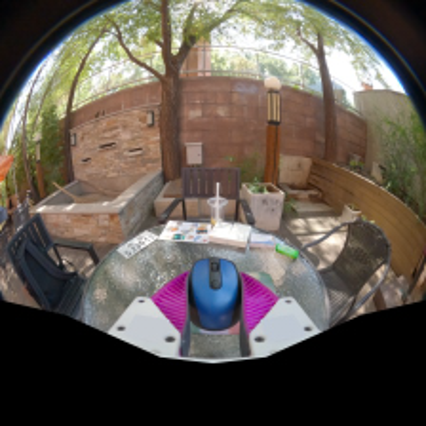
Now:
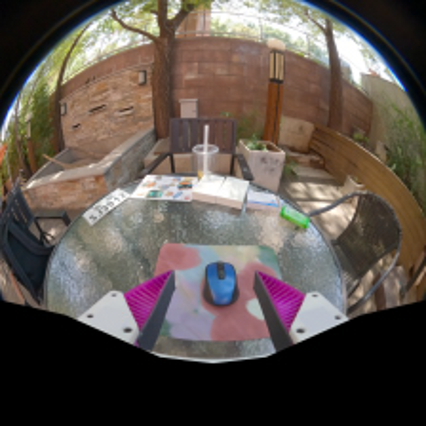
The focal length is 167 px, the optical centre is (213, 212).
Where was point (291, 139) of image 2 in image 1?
[291, 177]
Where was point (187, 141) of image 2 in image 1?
[197, 188]
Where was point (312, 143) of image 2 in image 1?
[310, 178]
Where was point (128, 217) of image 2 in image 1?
[158, 254]
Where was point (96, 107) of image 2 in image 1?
[106, 144]
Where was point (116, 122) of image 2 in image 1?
[126, 162]
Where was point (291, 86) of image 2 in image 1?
[288, 123]
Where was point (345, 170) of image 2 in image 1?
[342, 199]
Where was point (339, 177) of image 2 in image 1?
[337, 208]
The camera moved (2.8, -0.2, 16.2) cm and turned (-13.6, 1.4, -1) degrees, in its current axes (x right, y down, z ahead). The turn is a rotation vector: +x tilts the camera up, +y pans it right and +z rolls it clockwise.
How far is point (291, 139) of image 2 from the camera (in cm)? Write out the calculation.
Match in image 1: (291, 177)
Lens distortion: too large to triangulate
Depth ≈ 295.9 cm
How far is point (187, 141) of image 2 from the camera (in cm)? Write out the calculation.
Match in image 1: (197, 188)
Lens distortion: too large to triangulate
Depth ≈ 111.6 cm
